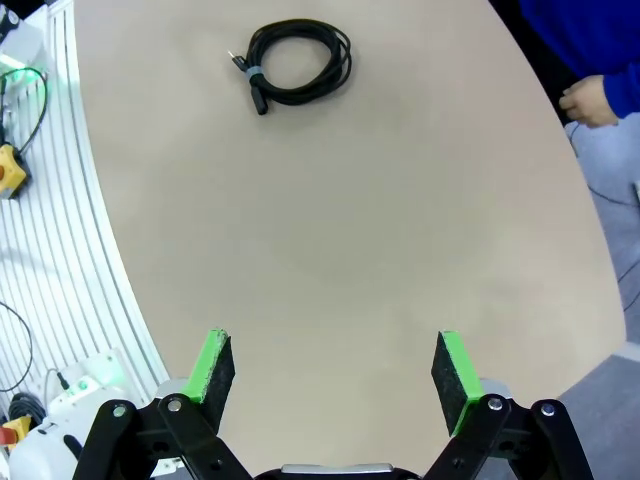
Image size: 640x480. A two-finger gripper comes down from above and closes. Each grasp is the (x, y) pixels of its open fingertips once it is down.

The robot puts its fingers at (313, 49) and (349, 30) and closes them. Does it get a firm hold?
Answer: Yes

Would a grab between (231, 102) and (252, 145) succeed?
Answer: No

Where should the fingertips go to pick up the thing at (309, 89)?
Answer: [[226, 69], [272, 62]]

